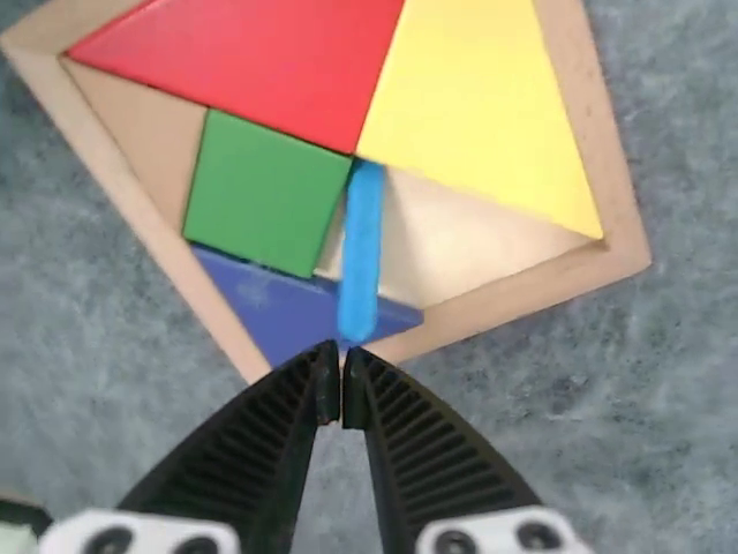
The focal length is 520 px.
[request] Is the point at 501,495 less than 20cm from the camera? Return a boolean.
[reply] true
